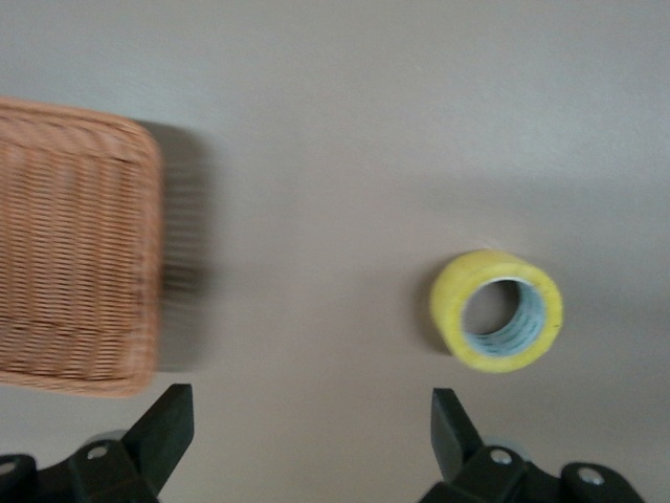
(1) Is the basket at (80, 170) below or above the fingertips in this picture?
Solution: above
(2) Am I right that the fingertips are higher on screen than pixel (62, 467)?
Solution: yes
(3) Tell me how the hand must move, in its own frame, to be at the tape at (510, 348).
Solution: 17.5 cm right; 4.6 cm down; 22.0 cm forward
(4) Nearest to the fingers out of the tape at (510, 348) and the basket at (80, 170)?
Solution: tape
